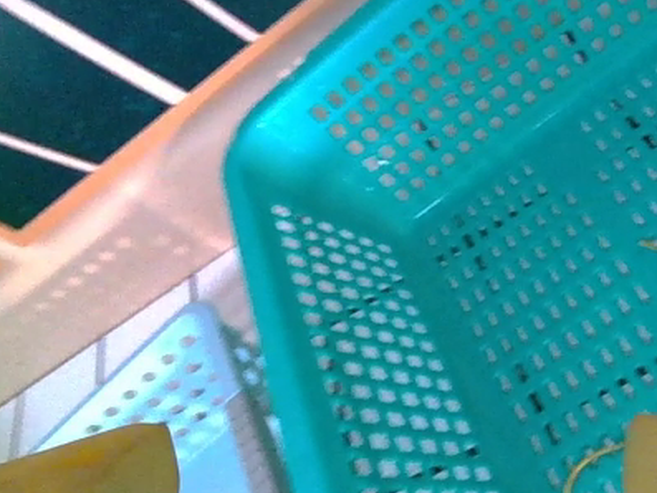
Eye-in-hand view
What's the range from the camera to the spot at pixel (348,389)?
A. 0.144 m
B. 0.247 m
B
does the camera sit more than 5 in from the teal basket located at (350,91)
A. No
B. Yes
B
